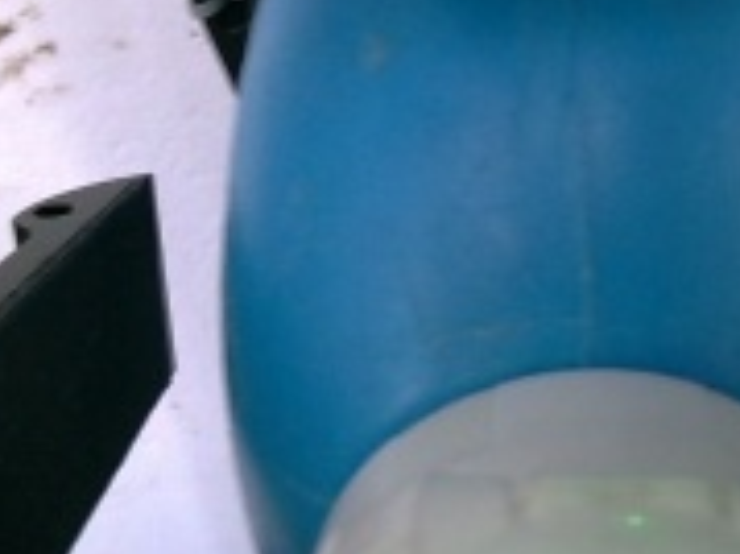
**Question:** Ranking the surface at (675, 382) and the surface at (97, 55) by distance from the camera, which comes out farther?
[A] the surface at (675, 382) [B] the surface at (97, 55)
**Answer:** [B]

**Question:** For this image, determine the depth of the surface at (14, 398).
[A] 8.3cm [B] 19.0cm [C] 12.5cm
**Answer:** [A]

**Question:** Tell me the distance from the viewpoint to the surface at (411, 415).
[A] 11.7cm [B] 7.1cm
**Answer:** [B]

